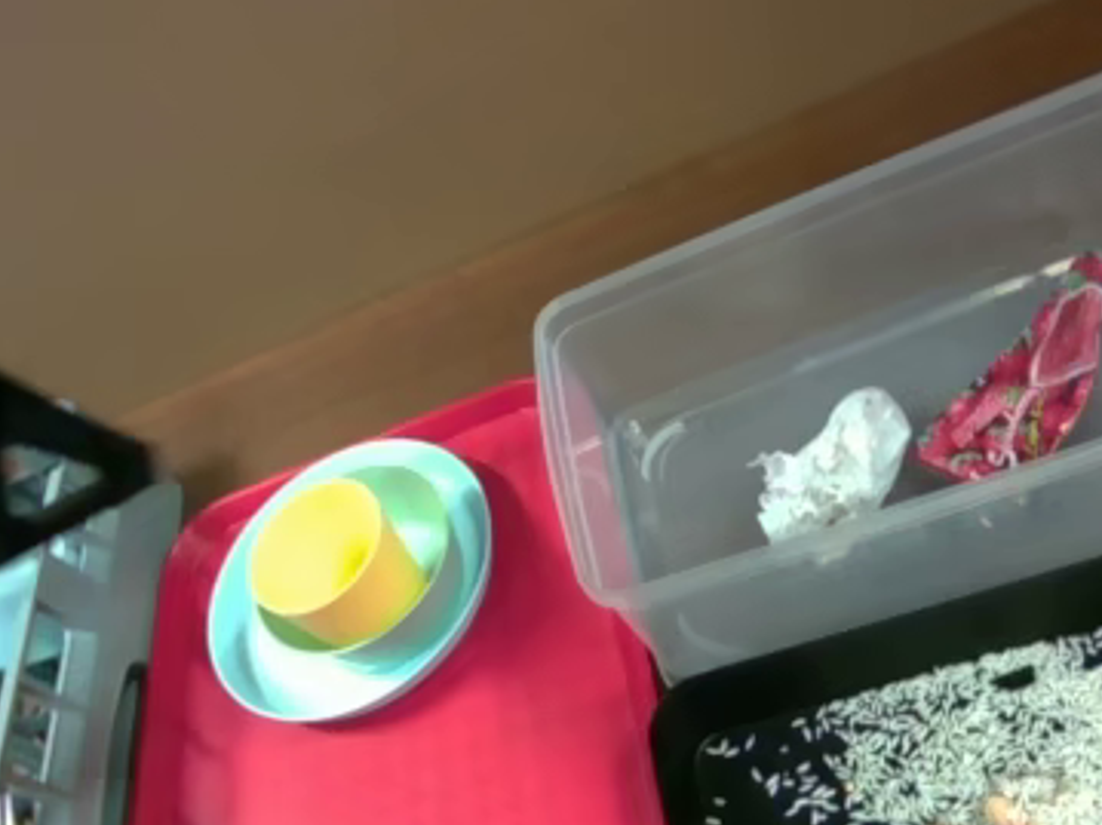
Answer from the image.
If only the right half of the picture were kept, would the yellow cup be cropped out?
yes
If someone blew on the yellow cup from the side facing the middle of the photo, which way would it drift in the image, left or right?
left
